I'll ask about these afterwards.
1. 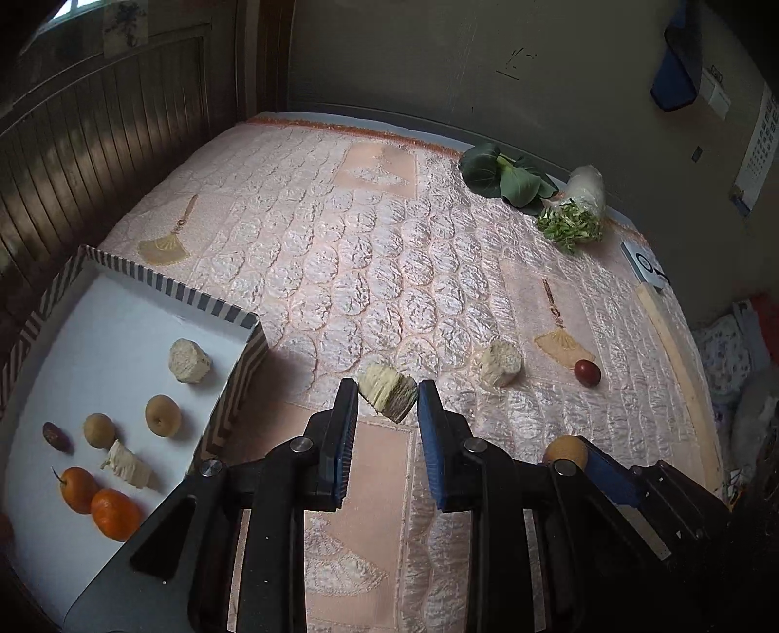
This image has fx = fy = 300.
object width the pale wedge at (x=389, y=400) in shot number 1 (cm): 1.8
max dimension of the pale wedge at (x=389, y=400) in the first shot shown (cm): 2.6
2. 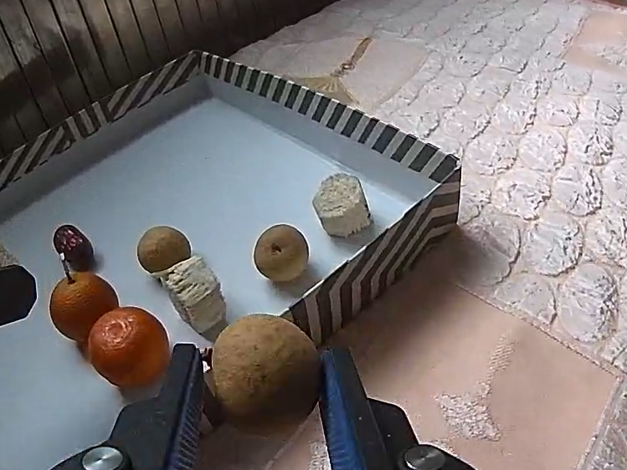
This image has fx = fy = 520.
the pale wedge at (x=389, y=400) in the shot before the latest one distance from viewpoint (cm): 11.4
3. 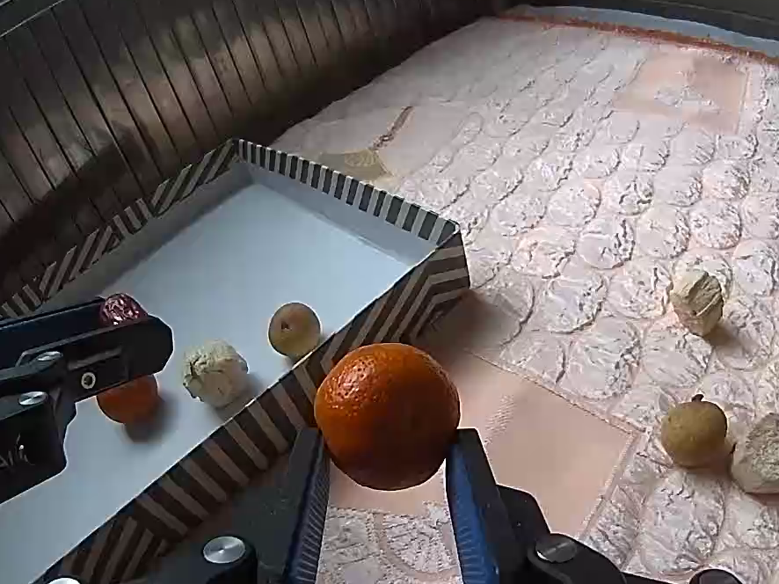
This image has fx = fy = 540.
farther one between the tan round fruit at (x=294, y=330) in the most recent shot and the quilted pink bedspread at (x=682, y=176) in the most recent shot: quilted pink bedspread
